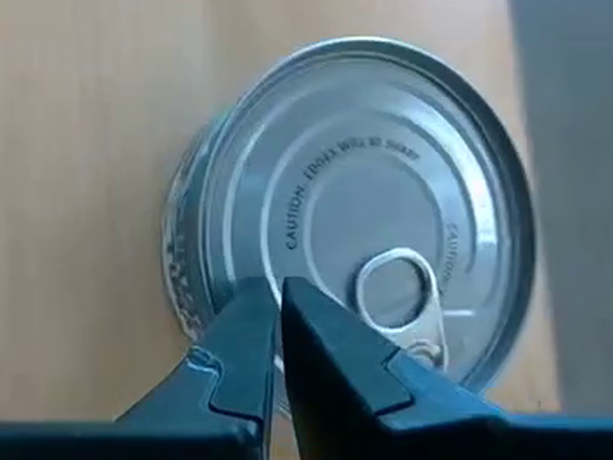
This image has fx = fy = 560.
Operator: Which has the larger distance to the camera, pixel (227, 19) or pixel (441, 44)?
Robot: Pixel (441, 44), by depth.
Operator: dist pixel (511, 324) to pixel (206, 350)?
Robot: Best guess: 8.8 cm.
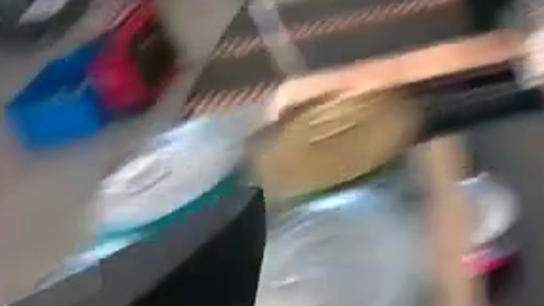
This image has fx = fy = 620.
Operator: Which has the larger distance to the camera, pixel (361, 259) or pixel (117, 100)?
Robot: Pixel (117, 100), by depth.
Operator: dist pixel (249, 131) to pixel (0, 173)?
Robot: Best guess: 280.8 cm.
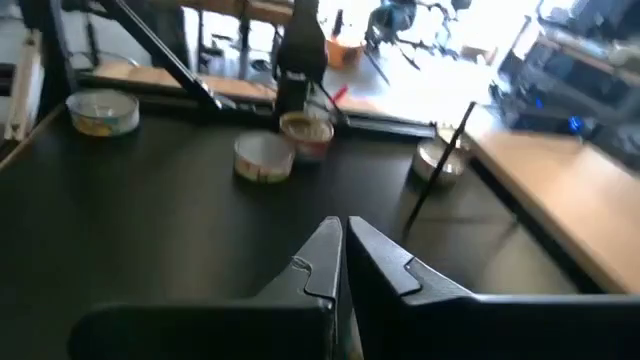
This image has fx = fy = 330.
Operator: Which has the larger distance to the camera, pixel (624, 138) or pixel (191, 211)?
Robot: Pixel (624, 138), by depth.
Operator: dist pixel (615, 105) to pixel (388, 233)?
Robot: Best guess: 369.3 cm.
